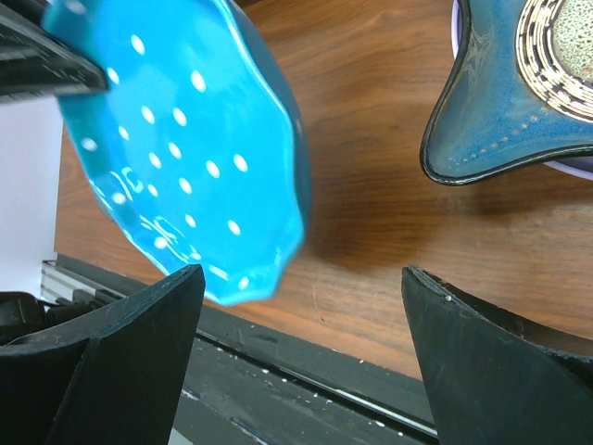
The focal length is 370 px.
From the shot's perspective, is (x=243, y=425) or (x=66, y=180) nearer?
(x=243, y=425)

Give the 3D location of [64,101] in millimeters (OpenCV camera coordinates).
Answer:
(-153, -81, 231)

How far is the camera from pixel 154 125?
219 mm

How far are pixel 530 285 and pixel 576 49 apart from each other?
121 millimetres

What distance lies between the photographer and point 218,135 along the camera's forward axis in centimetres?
18.8

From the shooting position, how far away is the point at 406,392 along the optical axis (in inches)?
9.73

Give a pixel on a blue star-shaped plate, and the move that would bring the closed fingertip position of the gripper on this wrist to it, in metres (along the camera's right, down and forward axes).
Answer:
(500,121), offset (0.098, -0.070, 0.029)

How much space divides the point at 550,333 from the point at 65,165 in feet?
2.661

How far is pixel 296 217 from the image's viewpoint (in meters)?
0.158

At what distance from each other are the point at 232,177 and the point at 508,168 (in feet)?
0.429

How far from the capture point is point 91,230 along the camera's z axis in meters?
0.601

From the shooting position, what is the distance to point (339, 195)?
11.27 inches

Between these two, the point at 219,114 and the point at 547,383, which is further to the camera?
the point at 219,114

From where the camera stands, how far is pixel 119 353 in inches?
3.29

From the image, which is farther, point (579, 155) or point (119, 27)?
point (119, 27)

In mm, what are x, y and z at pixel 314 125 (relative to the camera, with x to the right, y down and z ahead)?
(9, -86, 305)

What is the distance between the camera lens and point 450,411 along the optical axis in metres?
0.100

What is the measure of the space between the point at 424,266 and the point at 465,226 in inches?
1.44
